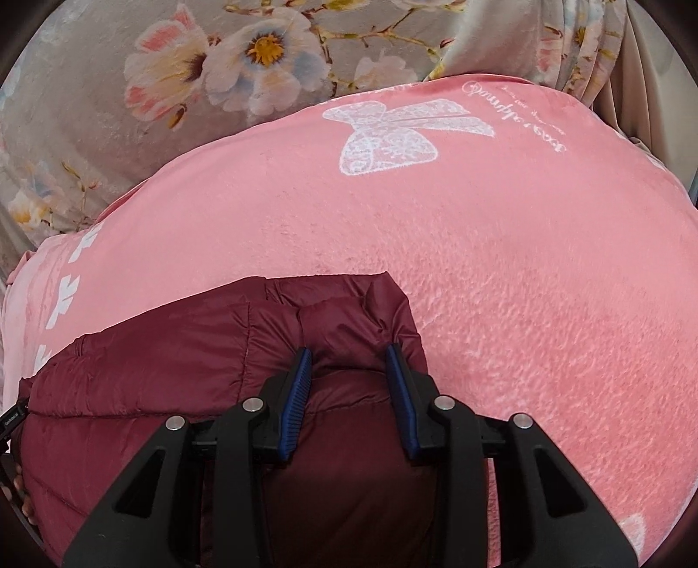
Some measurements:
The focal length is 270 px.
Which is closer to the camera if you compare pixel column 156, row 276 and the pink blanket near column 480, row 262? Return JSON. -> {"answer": "pink blanket near column 480, row 262"}
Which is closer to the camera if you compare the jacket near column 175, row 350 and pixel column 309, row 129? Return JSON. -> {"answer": "jacket near column 175, row 350"}
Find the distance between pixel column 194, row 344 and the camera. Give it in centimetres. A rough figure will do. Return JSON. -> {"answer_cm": 14}
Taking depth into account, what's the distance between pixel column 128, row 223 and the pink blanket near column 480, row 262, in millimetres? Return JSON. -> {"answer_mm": 476}
